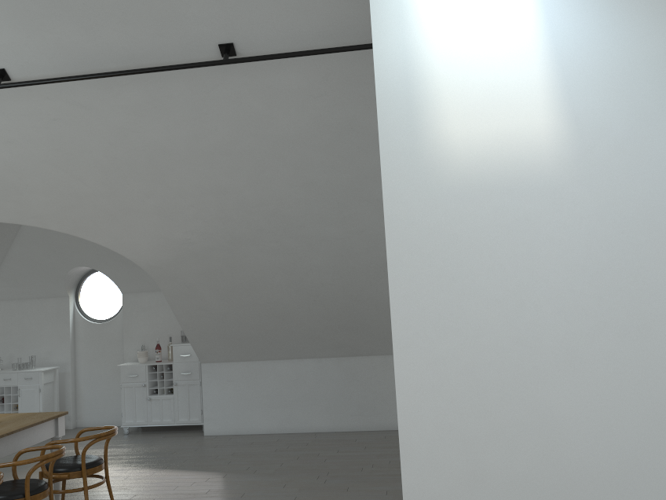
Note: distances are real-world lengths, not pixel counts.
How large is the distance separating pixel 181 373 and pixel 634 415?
6.79 meters

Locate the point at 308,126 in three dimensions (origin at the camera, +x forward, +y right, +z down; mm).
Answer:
(5869, -210, -1043)

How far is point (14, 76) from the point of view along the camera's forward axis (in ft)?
18.2

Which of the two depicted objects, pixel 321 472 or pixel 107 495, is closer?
pixel 107 495

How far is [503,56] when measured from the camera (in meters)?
3.62

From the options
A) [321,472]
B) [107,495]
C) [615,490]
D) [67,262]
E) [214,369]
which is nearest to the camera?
[615,490]

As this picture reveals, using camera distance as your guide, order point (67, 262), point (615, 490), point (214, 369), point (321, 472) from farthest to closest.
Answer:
1. point (67, 262)
2. point (214, 369)
3. point (321, 472)
4. point (615, 490)

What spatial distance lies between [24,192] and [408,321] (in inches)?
180

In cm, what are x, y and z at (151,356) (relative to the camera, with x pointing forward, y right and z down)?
(983, -255, 150)

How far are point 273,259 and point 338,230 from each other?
827 millimetres

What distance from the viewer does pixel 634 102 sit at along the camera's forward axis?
352 cm

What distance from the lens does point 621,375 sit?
346cm

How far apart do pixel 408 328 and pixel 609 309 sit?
99 centimetres

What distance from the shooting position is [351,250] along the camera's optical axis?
23.4ft

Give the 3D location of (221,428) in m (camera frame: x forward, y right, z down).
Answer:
(8.91, -1.42, 2.27)

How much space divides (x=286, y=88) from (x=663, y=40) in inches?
115

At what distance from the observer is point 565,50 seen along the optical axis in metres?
3.58

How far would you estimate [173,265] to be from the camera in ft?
24.3

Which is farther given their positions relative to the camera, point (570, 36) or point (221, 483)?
point (221, 483)

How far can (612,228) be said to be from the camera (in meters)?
3.50

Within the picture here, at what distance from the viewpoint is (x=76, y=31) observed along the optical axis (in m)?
5.20

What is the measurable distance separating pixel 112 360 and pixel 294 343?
10.2 ft

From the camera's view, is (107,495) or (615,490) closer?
(615,490)
